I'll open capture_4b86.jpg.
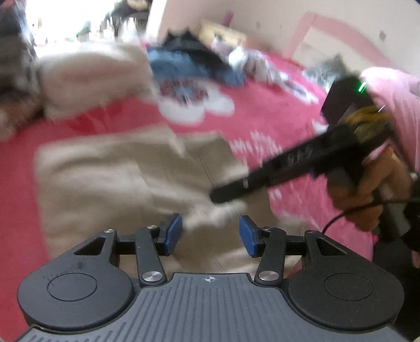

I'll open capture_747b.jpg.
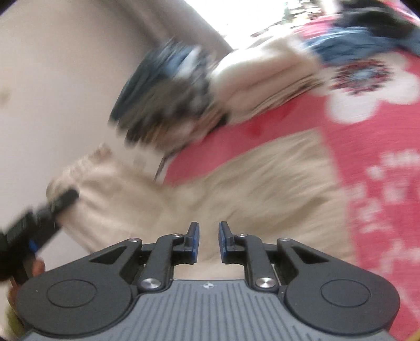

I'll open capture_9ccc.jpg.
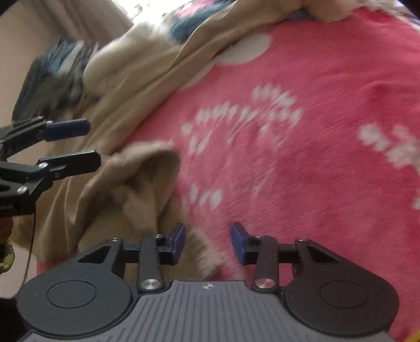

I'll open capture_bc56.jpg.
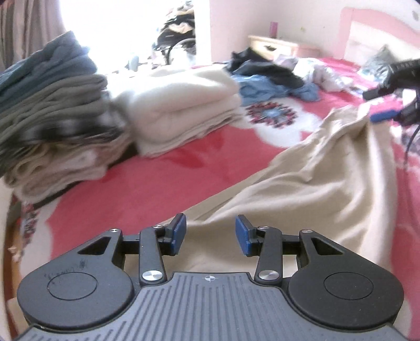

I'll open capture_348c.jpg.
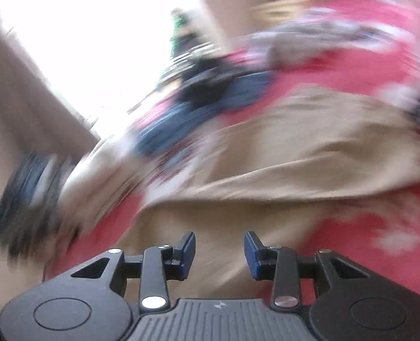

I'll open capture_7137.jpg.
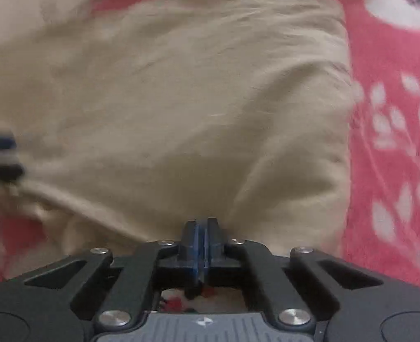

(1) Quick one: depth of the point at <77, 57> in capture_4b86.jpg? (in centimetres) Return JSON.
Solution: {"value_cm": 22.6}
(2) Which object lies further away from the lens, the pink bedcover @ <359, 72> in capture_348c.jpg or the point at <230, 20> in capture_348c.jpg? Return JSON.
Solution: {"value": "point at <230, 20> in capture_348c.jpg"}
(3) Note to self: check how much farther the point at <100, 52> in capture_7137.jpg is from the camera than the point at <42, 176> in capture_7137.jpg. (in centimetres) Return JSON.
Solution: {"value_cm": 6.0}
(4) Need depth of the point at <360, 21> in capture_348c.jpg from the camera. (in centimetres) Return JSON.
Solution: {"value_cm": 46.3}
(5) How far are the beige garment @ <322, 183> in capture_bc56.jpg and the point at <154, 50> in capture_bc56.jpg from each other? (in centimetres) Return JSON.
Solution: {"value_cm": 209.9}
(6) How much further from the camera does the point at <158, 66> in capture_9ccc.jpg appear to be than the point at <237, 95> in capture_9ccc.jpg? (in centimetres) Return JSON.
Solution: {"value_cm": 10.9}
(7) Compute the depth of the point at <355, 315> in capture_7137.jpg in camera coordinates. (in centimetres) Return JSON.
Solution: {"value_cm": 5.7}
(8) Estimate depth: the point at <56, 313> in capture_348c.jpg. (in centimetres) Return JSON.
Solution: {"value_cm": 4.3}
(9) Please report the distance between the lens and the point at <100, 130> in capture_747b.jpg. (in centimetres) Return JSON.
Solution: {"value_cm": 109.0}
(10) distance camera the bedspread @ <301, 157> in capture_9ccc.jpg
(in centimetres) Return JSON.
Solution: {"value_cm": 16.1}
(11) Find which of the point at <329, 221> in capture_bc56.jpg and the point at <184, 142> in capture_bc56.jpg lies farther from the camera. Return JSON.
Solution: {"value": "point at <184, 142> in capture_bc56.jpg"}
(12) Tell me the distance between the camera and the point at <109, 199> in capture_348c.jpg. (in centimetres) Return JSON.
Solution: {"value_cm": 46.4}
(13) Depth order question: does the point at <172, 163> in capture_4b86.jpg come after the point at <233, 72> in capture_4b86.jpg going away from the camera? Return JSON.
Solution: {"value": false}
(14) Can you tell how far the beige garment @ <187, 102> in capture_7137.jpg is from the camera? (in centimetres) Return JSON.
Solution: {"value_cm": 19.2}
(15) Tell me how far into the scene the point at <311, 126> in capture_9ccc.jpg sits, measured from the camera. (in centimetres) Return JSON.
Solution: {"value_cm": 16.8}
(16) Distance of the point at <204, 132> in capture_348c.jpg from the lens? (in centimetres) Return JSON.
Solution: {"value_cm": 45.8}
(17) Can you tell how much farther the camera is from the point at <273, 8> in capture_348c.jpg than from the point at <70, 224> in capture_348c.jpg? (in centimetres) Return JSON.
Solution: {"value_cm": 69.0}
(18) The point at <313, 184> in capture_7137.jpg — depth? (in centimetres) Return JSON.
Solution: {"value_cm": 14.4}
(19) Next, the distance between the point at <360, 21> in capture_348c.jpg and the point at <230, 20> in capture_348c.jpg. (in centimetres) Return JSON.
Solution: {"value_cm": 119.9}
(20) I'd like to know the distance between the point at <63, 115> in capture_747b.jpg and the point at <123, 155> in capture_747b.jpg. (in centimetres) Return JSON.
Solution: {"value_cm": 48.9}
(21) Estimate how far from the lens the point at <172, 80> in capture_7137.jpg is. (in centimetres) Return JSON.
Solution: {"value_cm": 20.7}
